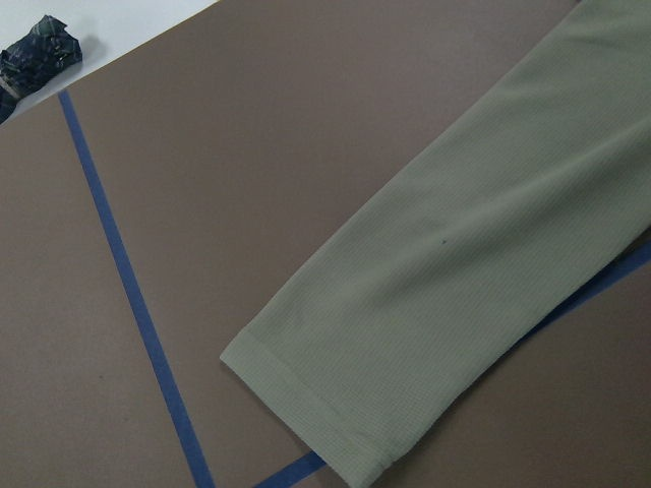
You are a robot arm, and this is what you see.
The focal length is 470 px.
From where this photo was taken, how far away is point 501,221? A rough figure will do. Don't use digits. twenty-nine centimetres
How long would a straight line from point 65,256 to point 513,322 be? A rough figure will do. Don't use digits. thirty-two centimetres
How long would a straight line from point 188,355 to point 307,313 be? A rough figure will do. Don't use digits. eight centimetres
Straight-line distance, point 501,221 to point 222,319? A rough figure will do. Don't use digits. nineteen centimetres
Less than 40 centimetres between the lens and point 513,322? (Y/N) Y
Determine whether point 188,355 is positioned farther from the camera than point 65,256. (Y/N) N
If I'm looking through this camera, how far away is point 546,436? A rough figure will do. Don't use digits. twenty-four centimetres
